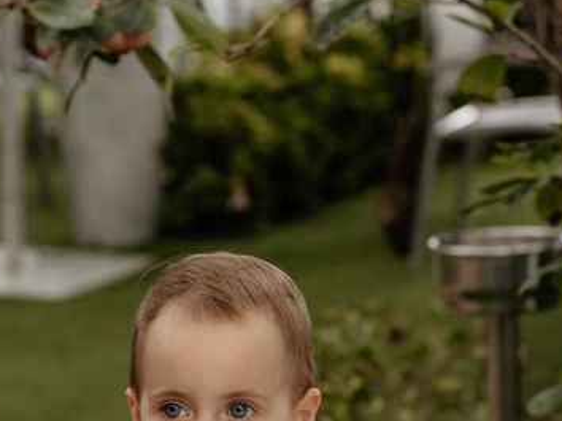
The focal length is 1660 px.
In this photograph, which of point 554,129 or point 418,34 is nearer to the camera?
point 554,129

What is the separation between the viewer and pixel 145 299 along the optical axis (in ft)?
5.54

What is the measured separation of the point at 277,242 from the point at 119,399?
8.54ft

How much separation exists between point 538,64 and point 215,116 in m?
4.96

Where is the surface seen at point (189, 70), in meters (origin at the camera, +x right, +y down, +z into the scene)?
(-0.43, -0.66, 7.78)

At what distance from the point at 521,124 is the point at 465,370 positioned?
1.31 meters

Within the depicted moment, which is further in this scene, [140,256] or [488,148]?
[488,148]

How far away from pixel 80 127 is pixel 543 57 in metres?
5.20

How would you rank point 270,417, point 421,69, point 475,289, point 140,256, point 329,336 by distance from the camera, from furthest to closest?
1. point 421,69
2. point 140,256
3. point 329,336
4. point 475,289
5. point 270,417

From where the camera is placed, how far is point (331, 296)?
6302 millimetres

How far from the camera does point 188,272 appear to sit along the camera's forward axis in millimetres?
1684

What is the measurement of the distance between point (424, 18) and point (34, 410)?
12.1ft

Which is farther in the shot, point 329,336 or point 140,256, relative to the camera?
point 140,256

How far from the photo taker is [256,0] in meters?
11.5

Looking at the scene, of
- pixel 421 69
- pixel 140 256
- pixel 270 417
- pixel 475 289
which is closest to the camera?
pixel 270 417

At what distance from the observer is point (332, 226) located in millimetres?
7986

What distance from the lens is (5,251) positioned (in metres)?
7.03

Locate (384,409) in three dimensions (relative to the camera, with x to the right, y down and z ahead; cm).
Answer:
(24, 45, 378)

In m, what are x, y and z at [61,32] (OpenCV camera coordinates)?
(-0.30, -0.25, 2.30)

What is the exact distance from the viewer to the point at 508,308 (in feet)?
9.34

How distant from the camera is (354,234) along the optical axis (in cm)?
775

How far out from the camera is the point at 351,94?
8.56 metres

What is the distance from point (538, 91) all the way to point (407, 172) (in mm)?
4238
